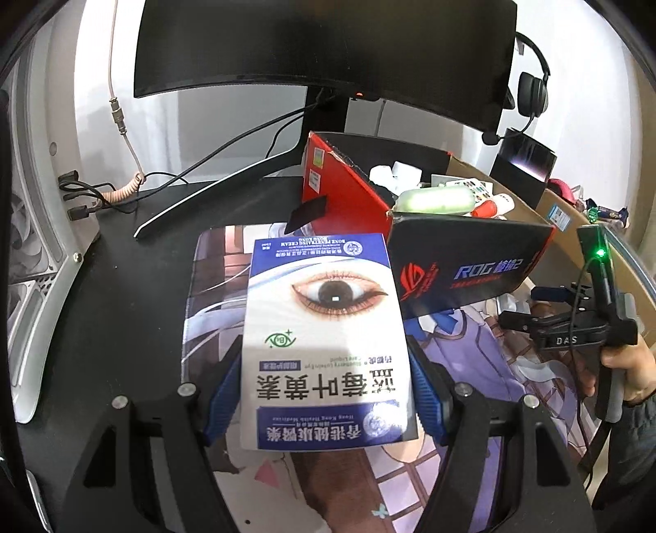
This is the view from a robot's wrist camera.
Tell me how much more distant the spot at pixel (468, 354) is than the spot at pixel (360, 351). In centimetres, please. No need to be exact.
9
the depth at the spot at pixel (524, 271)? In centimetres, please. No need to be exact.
23
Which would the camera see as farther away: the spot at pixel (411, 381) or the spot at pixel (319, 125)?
spot at pixel (319, 125)
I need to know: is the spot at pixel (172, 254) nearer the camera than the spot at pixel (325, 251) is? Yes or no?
no
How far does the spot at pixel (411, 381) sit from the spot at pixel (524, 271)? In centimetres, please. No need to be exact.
24
